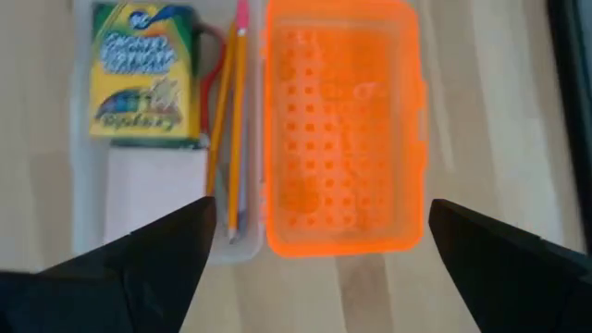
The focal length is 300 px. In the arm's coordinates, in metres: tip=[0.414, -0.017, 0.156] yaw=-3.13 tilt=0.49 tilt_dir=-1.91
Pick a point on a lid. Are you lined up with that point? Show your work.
Lid: at (346, 146)
Where the gripper would land: (274, 206)
Offset right in the image ~ 0.067 m
Offset up in the image ~ 0.054 m
Image right, in the arm's axes = (cos(yaw), sin(yaw)) = (cos(-3.13), sin(-3.13)) = (-1.000, -0.012)
Image up, in the arm's axes = (-sin(yaw), cos(yaw)) = (0.012, -1.000)
Move = offset right * image right + offset up * image up = 0.067 * (-1.000, -0.012) + 0.054 * (0.012, -1.000) = (-0.066, -0.055) m
Goal = tip + move = (0.414, -0.017) + (-0.066, -0.055) = (0.348, -0.072) m
Length of the move = sqrt((-0.066)**2 + (-0.055)**2) = 0.086 m
Lined up (within 0.02 m)? 0.086 >= 0.02, so no
